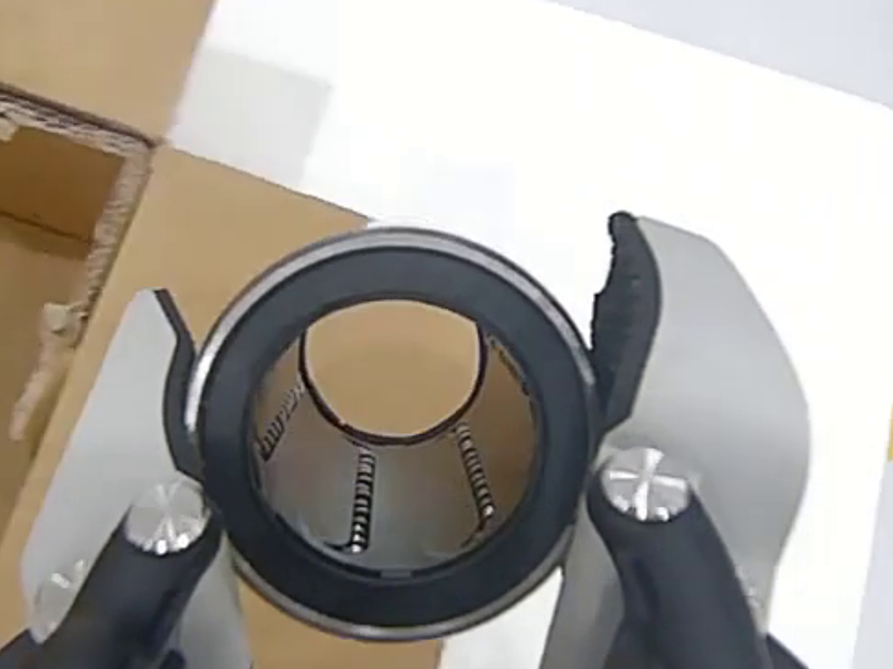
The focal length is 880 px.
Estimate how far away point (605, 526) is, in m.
0.079
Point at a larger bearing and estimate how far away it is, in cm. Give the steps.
Position in the image: (377, 535)
Endpoints: (324, 242), (475, 621)
Size in pixels = √((475 - 324)² + (621 - 242)²) = 408 px
Real size ≈ 4.8 cm
Depth = focal length · real size / size in pixels = 880 · 4.8 / 408 = 10.4 cm
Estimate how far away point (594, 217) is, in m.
0.434
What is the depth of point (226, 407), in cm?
10.2
